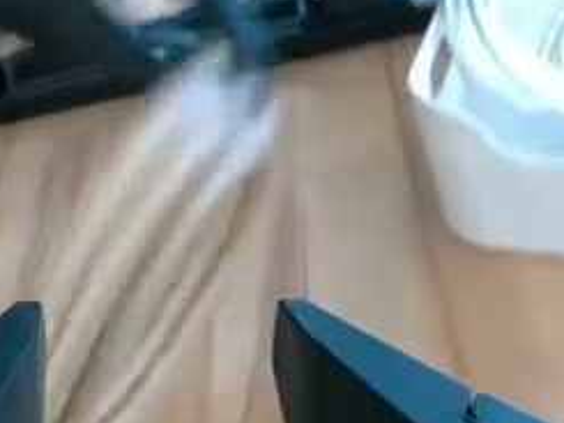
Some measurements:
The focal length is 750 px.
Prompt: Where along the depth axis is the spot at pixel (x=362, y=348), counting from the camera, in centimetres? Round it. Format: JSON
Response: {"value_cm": 10}

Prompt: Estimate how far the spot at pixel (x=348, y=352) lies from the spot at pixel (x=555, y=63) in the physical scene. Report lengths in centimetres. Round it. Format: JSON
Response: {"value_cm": 29}

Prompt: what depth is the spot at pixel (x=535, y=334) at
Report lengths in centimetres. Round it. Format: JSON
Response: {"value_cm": 32}

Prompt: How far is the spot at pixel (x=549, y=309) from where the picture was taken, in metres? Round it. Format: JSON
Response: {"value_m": 0.32}

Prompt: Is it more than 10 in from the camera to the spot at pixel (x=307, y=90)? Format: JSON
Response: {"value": true}

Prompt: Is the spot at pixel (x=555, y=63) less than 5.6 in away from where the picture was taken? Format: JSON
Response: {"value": false}

